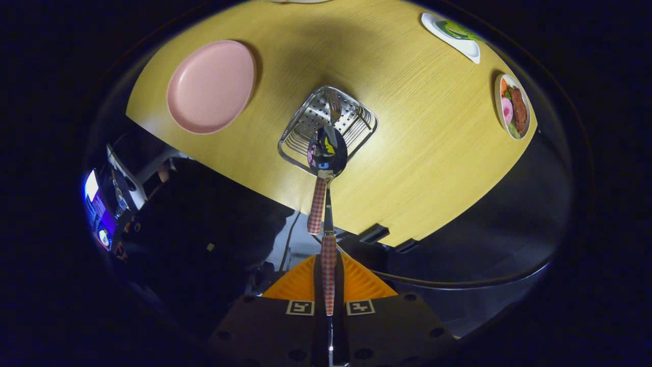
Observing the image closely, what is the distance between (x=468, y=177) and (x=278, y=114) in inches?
16.82

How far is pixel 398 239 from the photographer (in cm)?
46.5

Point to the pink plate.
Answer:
[211, 86]

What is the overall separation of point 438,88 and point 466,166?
0.676 ft

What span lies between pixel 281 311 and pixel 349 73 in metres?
0.29

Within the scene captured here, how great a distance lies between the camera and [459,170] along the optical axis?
0.939ft

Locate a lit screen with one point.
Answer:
(97, 204)

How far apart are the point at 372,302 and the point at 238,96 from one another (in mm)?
314

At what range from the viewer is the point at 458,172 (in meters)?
0.29

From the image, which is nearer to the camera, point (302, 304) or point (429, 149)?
point (302, 304)

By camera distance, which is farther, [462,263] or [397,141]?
[462,263]

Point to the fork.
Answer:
(317, 204)

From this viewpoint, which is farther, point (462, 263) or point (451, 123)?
point (462, 263)

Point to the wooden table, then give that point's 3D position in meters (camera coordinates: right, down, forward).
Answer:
[417, 152], at (0.156, -0.078, 0.266)

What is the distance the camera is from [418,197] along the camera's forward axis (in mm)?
341

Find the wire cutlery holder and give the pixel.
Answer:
(356, 124)

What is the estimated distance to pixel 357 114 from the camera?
0.733 feet

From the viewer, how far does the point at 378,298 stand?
0.07 m

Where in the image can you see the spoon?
(327, 152)

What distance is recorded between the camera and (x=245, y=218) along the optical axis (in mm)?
388

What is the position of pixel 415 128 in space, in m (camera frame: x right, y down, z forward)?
(0.140, -0.118, 0.234)

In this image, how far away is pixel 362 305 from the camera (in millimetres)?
62

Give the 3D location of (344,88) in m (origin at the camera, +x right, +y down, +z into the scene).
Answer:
(0.019, -0.168, 0.199)
